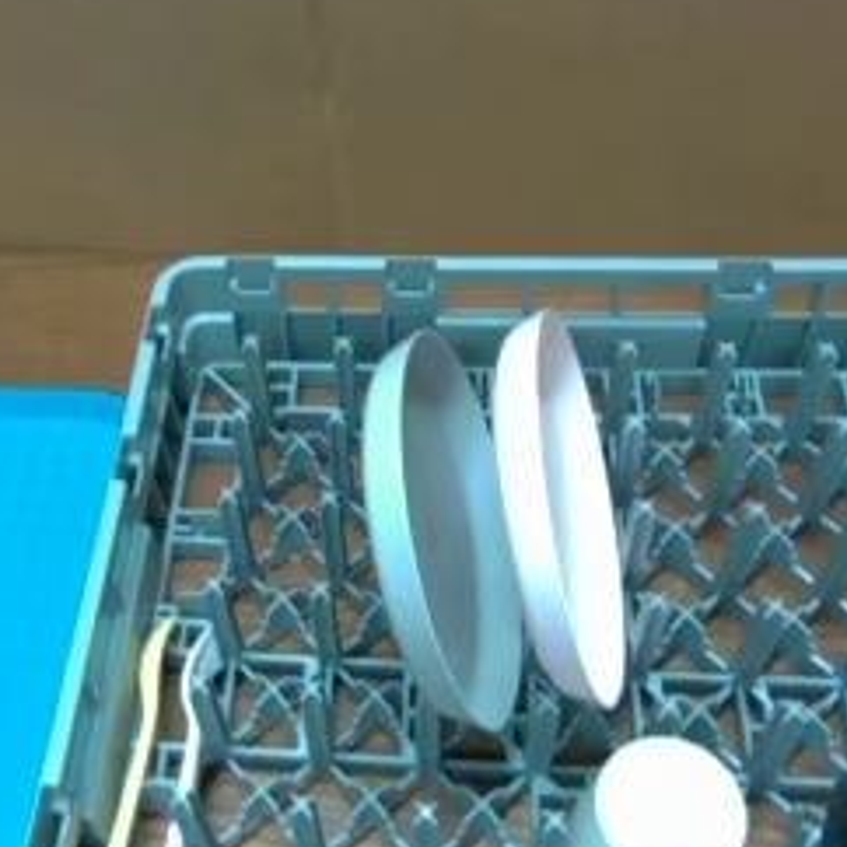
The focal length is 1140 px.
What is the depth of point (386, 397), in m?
0.47
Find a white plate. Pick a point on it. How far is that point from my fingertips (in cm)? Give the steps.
Where the fingertips would meet: pixel (284, 822), depth ~ 9.5 cm
White plate: pixel (533, 432), depth ~ 46.0 cm
Forward = object depth - fingertip depth = 46.0 - 9.5 = 36.5 cm
Right of the fingertips ~ 10.0 cm
Down from the fingertips ~ -2.4 cm
Straight-line distance = sqrt(forward**2 + right**2 + down**2) = sqrt(36.5**2 + 10.0**2 + (-2.4)**2) = 37.9 cm
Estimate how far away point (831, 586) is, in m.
0.60
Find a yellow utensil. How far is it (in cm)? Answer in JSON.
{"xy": [152, 649], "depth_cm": 58.5}
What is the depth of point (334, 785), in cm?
56.2
